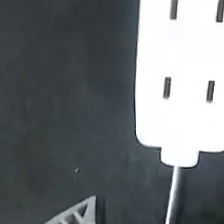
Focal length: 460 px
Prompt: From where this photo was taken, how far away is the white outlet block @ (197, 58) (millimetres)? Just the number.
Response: 131

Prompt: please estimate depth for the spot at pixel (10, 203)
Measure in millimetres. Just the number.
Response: 173

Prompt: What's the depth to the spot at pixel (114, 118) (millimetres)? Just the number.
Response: 159

